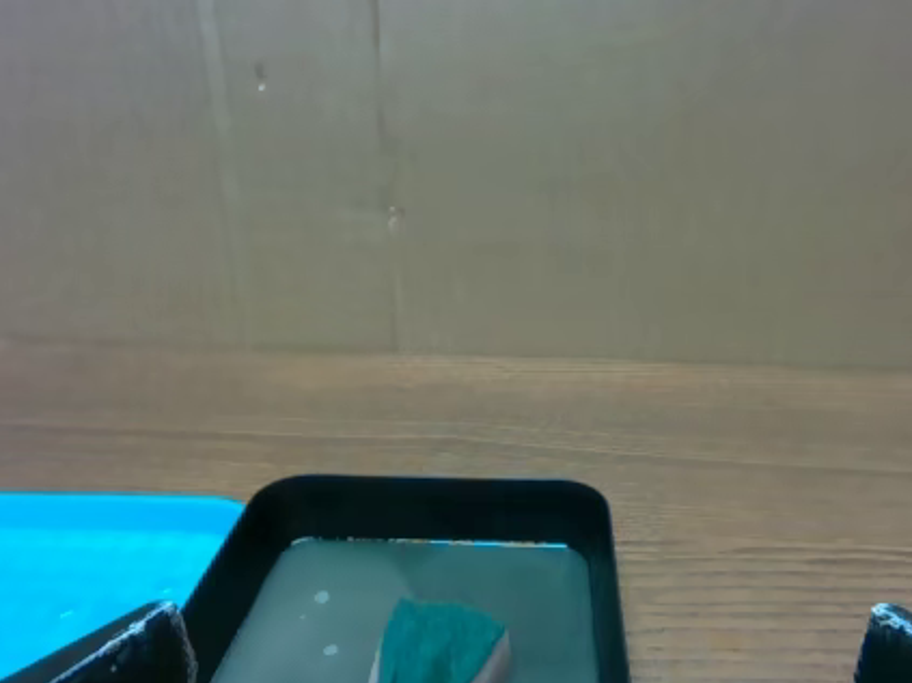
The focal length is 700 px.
Input: How far must the end effector travel sideways and vertically to aim directly at the green sponge located at (443, 653)?
Output: Left 3.2 cm, down 14.6 cm.
Input: What forward distance along the approach axis separates the fingertips from the black tray located at (307, 507)?
Output: 25.0 cm.
Input: How far away along the pointing direction is the green sponge located at (443, 653) from the gripper fingertips?
Output: 14.1 cm.
Input: Relative to my gripper, is the black tray located at (307, 507) on the left or the right?
Output: Left.
